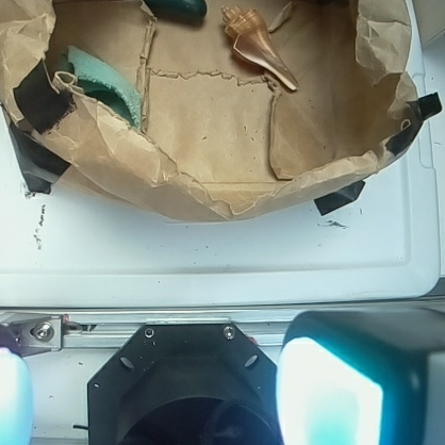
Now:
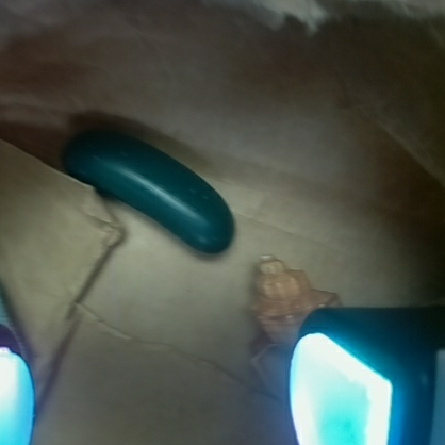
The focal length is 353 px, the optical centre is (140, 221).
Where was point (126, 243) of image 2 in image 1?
[158, 34]
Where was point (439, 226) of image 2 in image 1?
out of view
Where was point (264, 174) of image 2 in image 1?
out of view
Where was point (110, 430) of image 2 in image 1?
[183, 119]
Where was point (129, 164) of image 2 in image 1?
out of view
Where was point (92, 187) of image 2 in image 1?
[137, 6]
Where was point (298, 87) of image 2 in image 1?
out of view
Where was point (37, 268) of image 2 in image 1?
[120, 57]
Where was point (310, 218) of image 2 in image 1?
out of view
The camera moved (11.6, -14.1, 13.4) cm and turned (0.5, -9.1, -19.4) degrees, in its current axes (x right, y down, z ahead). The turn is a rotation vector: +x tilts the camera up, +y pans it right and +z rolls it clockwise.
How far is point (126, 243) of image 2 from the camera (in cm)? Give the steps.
In image 1: (158, 34)
Lens distortion: small
Corrected for the turn = (158, 34) rotated by (-0.5, 9.1, 19.4) degrees = (277, 58)
Parallax in y = 58 − 243 = -185 px
Pixels from centre = 58 − 221 = -163 px
Depth = (focal length × move down − pixels from centre × move ahead) / parallax = (353 × (-14.1) − (-163) × 13.4) / (-185) = (-4977.3 − (-2184.2)) / (-185) = -2793.1 / (-185) = 15.1 cm
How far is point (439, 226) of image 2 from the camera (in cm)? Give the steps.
In image 1: out of view, so can't triangulate
Depth by eye ≈ 11.9 cm
